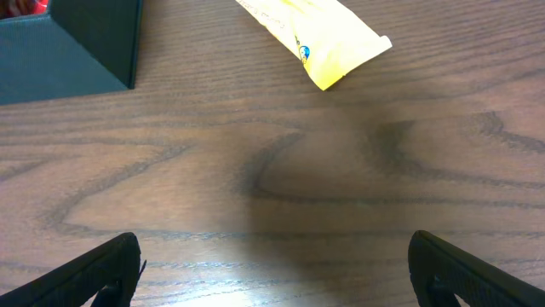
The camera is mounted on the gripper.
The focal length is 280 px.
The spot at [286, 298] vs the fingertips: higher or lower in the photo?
lower
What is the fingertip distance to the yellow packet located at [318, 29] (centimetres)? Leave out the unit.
15.4
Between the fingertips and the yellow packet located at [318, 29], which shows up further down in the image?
the fingertips
